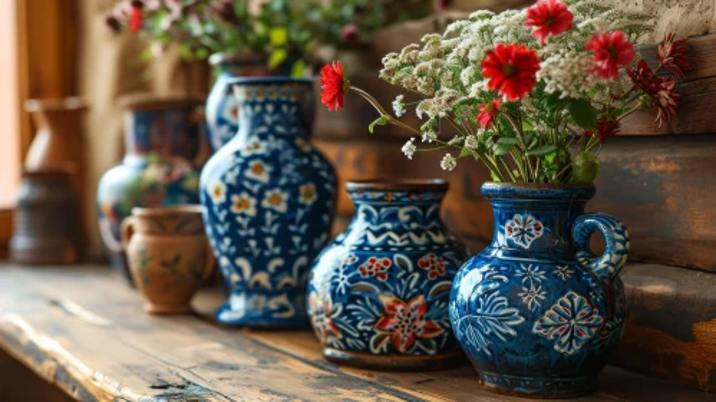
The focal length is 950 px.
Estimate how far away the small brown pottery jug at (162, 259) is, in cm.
178.3
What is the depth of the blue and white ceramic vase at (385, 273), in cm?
130.2
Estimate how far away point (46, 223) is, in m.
2.51
